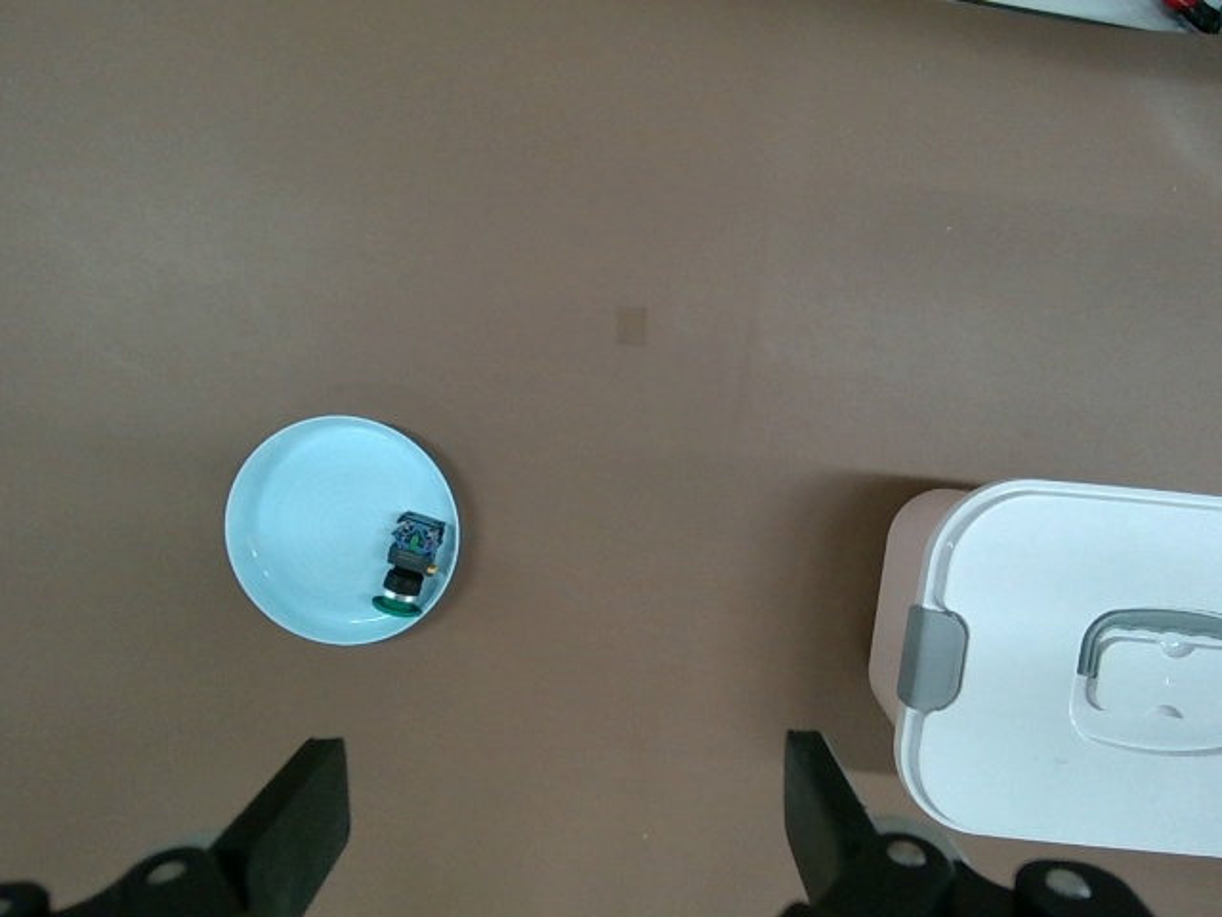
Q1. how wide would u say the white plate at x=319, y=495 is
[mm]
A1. 183 millimeters

